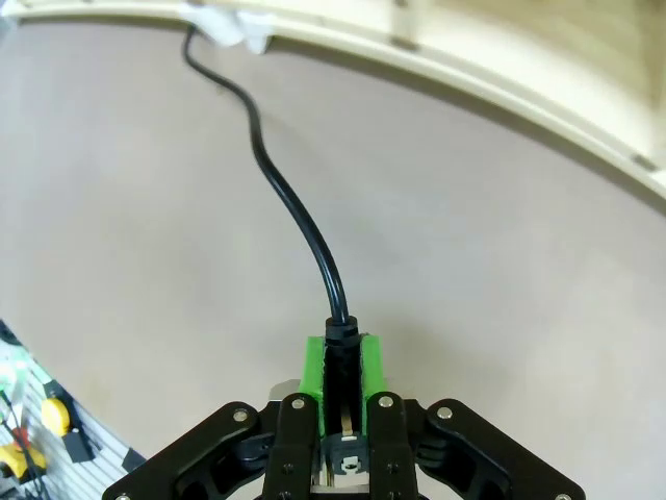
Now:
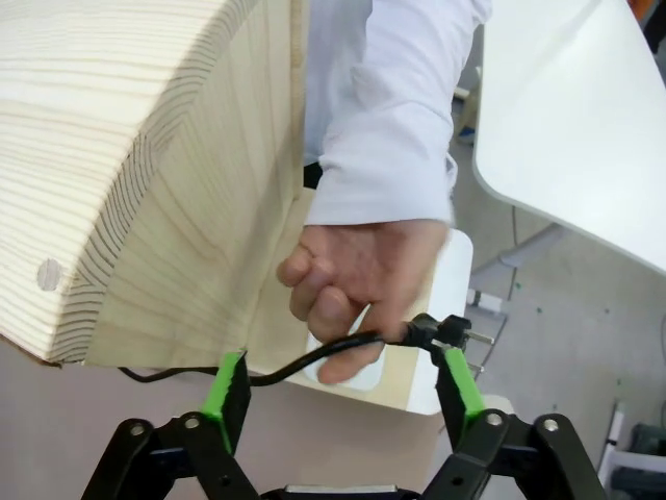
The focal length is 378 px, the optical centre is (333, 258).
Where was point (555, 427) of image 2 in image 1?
on the gripper
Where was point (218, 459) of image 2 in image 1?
on the gripper
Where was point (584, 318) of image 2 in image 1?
out of view
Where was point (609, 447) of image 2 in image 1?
out of view
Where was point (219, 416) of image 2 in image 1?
on the gripper
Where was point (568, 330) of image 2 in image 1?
out of view
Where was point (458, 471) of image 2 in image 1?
on the gripper
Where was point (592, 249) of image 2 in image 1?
out of view
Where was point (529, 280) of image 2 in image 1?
out of view
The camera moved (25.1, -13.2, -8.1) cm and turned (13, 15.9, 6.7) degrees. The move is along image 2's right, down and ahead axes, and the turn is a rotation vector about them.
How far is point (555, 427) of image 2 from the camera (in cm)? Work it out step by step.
In image 1: it moves with the camera, so can't triangulate
Depth ≈ 9.2 cm
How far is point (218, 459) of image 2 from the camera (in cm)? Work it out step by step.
In image 1: it moves with the camera, so can't triangulate
Depth ≈ 8.8 cm
